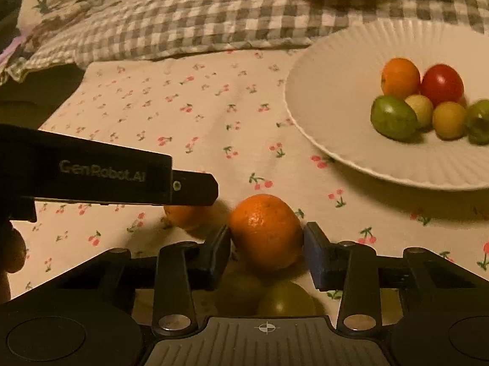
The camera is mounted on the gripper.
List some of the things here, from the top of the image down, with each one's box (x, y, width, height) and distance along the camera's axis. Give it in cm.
1. red tomato: [420, 64, 44, 43], 20.5 cm
2. green fruit: [370, 95, 49, 46], 19.6 cm
3. green fruit: [405, 95, 29, 34], 20.4 cm
4. yellow fruit: [432, 102, 34, 38], 19.2 cm
5. green fruit: [214, 271, 52, 46], 15.0 cm
6. green fruit: [257, 281, 60, 36], 13.4 cm

